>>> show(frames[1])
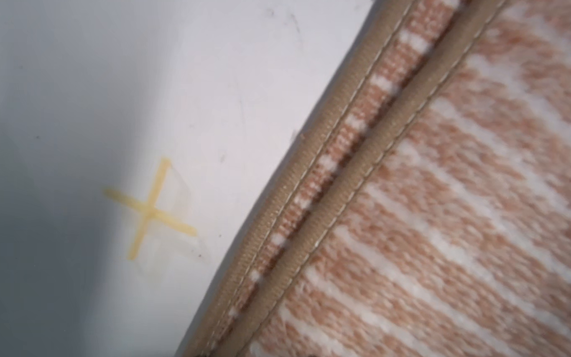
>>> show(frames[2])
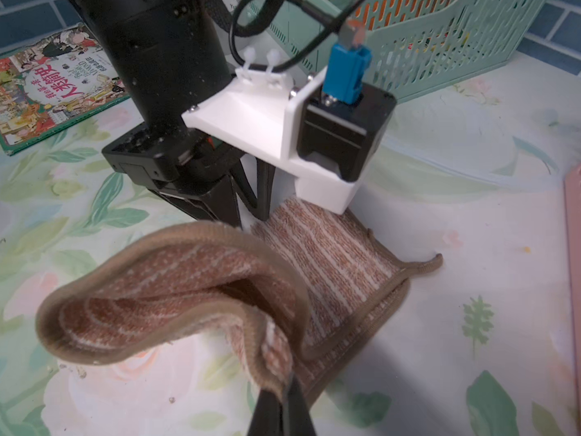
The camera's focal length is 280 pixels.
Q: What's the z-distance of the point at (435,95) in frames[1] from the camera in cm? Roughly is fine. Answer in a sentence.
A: It's about 8 centimeters away.
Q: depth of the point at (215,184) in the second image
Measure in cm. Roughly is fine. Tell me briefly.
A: Roughly 16 centimeters.
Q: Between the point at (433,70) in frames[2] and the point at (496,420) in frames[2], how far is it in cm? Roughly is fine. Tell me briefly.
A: Straight line: 32 centimeters.
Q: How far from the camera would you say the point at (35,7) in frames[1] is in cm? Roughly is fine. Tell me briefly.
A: Depth: 8 centimeters.
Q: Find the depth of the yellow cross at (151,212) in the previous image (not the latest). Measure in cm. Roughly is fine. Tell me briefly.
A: About 8 centimeters.
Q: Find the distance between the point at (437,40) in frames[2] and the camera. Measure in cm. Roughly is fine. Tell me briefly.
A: Around 30 centimeters.
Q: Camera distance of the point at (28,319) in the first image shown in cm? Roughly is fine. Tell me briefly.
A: About 8 centimeters.
